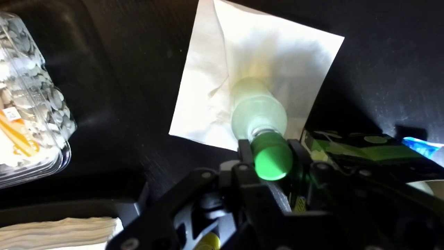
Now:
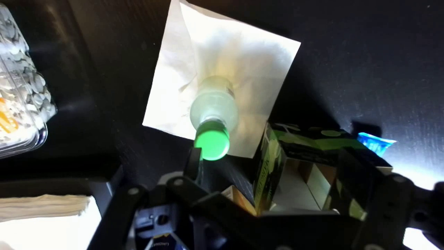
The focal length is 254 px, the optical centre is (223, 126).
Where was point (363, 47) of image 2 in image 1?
[410, 44]
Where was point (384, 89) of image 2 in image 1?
[432, 88]
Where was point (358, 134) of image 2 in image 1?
[404, 138]
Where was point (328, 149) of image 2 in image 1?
[380, 159]
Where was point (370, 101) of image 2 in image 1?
[416, 103]
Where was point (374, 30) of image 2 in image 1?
[422, 25]
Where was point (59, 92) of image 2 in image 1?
[77, 106]
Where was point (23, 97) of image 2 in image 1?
[43, 115]
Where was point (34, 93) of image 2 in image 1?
[53, 111]
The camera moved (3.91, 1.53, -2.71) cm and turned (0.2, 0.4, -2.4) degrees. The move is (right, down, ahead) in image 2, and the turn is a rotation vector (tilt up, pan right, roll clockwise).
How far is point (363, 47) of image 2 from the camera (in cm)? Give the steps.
Same point in image 1: (410, 44)
Lens distortion: small
With the camera's turn undone = (410, 44) rotated by (-0.2, -0.4, 2.4) degrees = (410, 53)
Parallax in x = 410 - 363 = 47 px
Pixels from centre = 410 - 223 = 187 px
Depth = (focal length × move right - pixels from centre × move ahead) / parallax = (254 × 3.91 - 187 × (-2.71)) / 47 = (993.14 - (-506.77)) / 47 = 1499.91 / 47 = 31.9 cm
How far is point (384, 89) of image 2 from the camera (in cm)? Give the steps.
Same point in image 1: (432, 88)
Lens distortion: small
With the camera's turn undone = (432, 88) rotated by (-0.2, -0.4, 2.4) degrees = (430, 98)
Parallax in x = 430 - 384 = 46 px
Pixels from centre = 430 - 223 = 207 px
Depth = (focal length × move right - pixels from centre × move ahead) / parallax = (254 × 3.91 - 207 × (-2.71)) / 46 = (993.14 - (-560.97)) / 46 = 1554.11 / 46 = 33.8 cm
